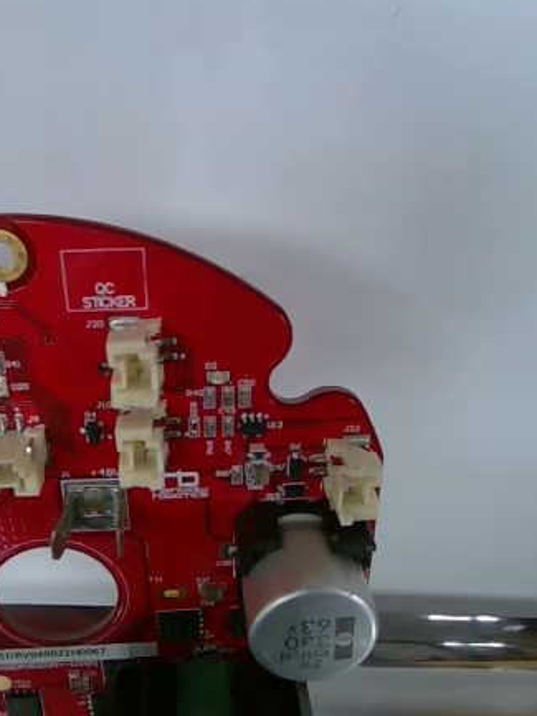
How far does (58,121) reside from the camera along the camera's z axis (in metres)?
0.11

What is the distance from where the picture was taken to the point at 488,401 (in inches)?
5.88

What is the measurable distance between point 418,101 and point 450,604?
0.13m

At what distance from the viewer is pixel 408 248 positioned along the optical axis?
129mm

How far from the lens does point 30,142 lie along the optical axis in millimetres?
108

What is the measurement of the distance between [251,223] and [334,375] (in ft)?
0.12

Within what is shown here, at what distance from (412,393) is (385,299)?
2.4 centimetres

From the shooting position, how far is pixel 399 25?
0.11 metres

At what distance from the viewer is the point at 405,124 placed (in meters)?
0.12

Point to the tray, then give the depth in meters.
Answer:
[493,639], 0.182 meters

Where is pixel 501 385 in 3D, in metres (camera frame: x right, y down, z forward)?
(0.051, 0.006, 0.148)

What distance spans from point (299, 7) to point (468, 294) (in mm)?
63

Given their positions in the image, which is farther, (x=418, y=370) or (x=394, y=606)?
(x=394, y=606)

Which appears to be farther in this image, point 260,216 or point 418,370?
point 418,370

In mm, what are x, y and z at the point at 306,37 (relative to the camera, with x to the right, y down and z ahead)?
(6, -52, 108)

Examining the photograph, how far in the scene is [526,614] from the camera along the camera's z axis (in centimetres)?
18.9

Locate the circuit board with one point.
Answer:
[213,334]

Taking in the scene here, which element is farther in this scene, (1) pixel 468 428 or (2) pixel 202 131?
(1) pixel 468 428

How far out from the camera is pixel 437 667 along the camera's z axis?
0.581 feet
